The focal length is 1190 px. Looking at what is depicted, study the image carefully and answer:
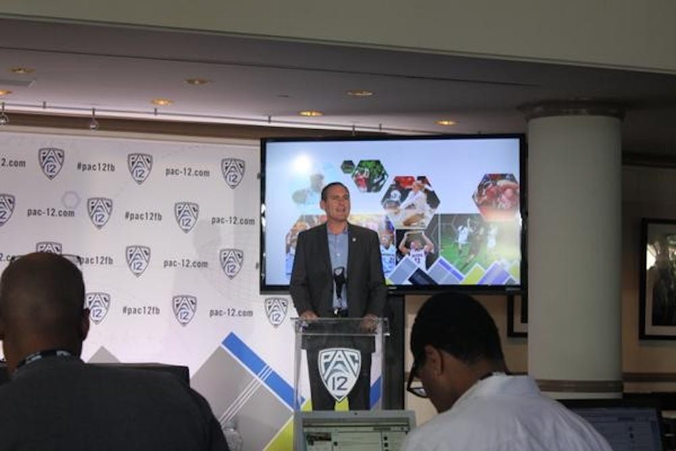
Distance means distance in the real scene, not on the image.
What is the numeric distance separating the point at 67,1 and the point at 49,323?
367 centimetres

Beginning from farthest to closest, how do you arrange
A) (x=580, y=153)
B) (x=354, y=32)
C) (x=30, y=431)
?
(x=580, y=153)
(x=354, y=32)
(x=30, y=431)

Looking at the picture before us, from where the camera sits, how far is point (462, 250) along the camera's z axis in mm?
8023

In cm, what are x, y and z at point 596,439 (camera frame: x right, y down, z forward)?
(52, 43, 237)

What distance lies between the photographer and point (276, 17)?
583cm

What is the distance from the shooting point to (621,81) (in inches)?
271

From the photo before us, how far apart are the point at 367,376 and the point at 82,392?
152 inches

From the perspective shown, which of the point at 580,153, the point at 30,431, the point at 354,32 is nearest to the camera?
the point at 30,431

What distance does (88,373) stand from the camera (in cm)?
205

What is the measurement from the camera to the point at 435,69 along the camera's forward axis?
21.6 feet

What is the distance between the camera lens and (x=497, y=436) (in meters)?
2.22

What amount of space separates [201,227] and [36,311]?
6.31 metres

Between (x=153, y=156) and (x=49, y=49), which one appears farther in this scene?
(x=153, y=156)

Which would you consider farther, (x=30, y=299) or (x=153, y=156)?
(x=153, y=156)

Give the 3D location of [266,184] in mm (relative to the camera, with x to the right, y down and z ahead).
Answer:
(-491, -276, 8078)

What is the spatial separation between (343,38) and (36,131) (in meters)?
3.01

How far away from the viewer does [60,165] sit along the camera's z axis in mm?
8102

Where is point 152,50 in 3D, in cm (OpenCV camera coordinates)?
(-96, -91, 613)

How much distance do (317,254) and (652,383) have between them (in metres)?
3.89

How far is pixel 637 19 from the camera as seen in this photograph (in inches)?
261

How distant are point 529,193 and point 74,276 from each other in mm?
5806

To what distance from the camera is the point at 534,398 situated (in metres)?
2.34

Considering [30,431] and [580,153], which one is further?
[580,153]
